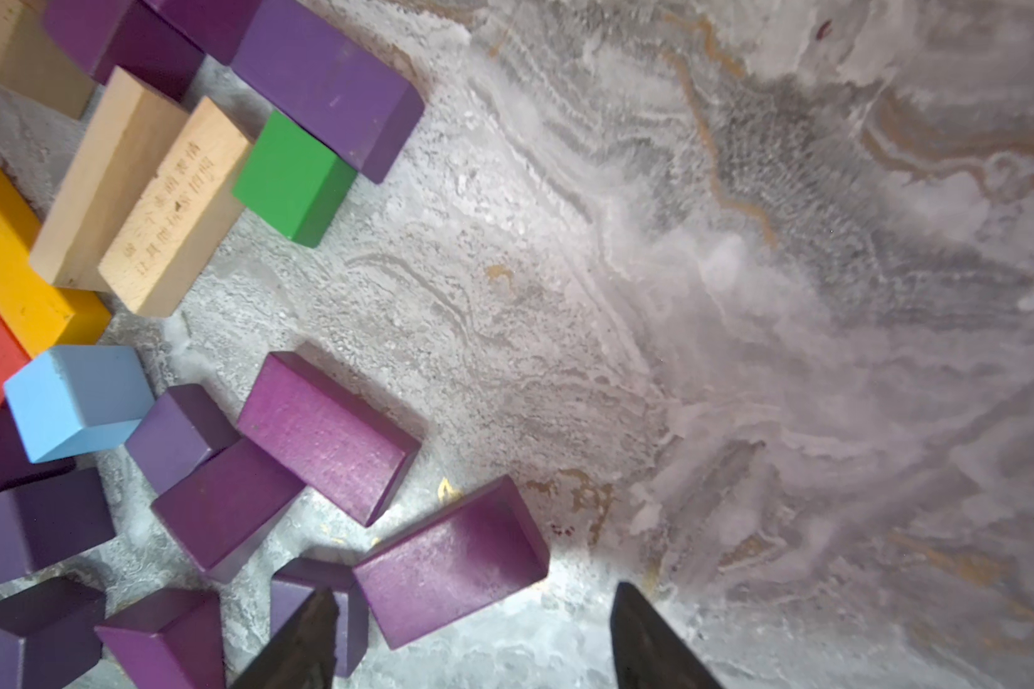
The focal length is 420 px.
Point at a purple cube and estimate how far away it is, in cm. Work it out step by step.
Location: (305, 419)
Edges: (255, 382), (397, 488)
Span in the image = √((397 − 255)² + (488 − 382)²) = 177 px
Actual span ≈ 6.0 cm
Depth = focal length × actual span ÷ span in the image = 420 × 6.0 ÷ 177 = 14.2 cm
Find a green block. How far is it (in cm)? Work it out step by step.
Location: (293, 184)
Edges: (264, 219), (321, 143)
Span in the image = √((321 − 264)² + (219 − 143)²) = 95 px
Actual span ≈ 3.0 cm
Depth = focal length × actual span ÷ span in the image = 420 × 3.0 ÷ 95 = 13.3 cm
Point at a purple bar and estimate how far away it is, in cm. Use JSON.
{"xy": [473, 555], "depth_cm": 13.1}
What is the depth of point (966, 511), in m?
0.113
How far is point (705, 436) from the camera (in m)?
0.127
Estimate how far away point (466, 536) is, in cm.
13.1
